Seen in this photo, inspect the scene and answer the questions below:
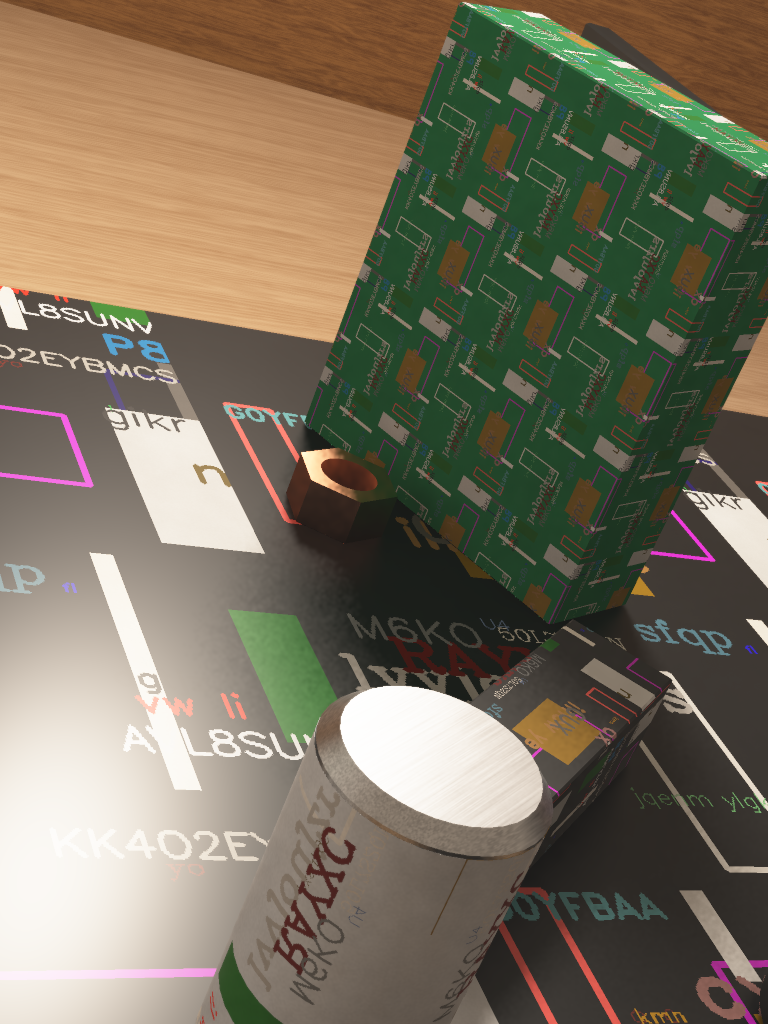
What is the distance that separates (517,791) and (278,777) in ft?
0.698

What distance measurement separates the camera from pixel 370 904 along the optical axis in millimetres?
348

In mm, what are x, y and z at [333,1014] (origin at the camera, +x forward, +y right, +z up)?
(361, -11, -105)

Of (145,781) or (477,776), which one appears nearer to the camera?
(477,776)

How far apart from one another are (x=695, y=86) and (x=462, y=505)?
3292 millimetres

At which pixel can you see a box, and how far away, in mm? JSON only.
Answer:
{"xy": [551, 308], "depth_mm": 690}

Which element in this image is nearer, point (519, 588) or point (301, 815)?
point (301, 815)

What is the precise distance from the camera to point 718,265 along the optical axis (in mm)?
636

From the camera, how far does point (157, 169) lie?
9.528 ft

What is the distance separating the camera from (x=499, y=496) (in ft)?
2.360

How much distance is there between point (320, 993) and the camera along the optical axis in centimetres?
36.0

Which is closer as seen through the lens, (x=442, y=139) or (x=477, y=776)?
(x=477, y=776)

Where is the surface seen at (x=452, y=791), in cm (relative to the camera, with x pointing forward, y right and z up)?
(35.1, 1.4, -5.7)

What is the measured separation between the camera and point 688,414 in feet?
2.253

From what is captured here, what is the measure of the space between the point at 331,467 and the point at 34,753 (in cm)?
23.5

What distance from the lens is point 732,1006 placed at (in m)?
0.541

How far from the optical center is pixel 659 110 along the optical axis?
0.656m

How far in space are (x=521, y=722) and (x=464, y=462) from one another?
0.190 m
